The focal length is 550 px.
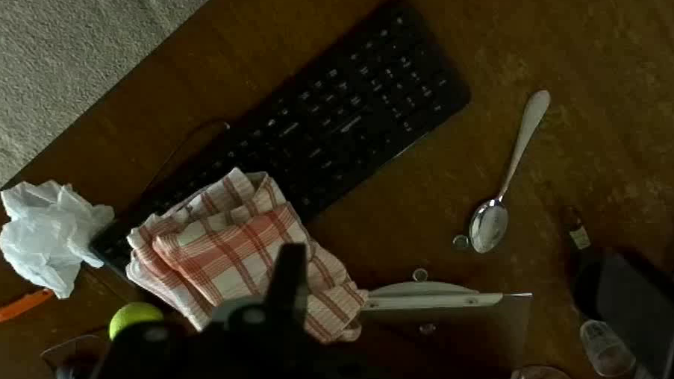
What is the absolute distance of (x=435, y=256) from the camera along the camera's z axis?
672mm

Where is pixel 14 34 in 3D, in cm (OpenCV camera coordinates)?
(-74.5, -35.7, 129.4)

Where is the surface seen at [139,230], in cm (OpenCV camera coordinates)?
(-20.6, 4.4, 57.4)

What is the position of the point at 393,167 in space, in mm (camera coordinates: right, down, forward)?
(65, -25, 628)

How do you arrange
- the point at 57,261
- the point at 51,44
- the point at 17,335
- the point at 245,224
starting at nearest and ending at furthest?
the point at 245,224
the point at 57,261
the point at 17,335
the point at 51,44

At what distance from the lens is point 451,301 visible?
67.1cm

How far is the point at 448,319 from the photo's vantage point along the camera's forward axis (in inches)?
27.84

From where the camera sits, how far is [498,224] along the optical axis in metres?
0.642

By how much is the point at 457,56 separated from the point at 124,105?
361mm

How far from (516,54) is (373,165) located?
0.191m

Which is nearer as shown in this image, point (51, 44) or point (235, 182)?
point (235, 182)

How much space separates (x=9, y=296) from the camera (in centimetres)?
69.7

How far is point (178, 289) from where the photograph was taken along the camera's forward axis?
1.900ft

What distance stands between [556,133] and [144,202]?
47.0 cm

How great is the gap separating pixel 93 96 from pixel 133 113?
84.3 centimetres

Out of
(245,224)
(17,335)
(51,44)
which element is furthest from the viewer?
(51,44)

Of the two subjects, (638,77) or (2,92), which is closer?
(638,77)

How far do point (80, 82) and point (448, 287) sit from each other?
3.512 ft

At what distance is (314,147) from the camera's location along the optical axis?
1.969 feet

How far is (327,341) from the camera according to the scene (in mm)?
646

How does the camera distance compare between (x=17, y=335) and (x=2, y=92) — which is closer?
(x=17, y=335)

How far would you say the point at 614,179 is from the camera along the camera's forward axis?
633 millimetres

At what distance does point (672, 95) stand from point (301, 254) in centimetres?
60.0
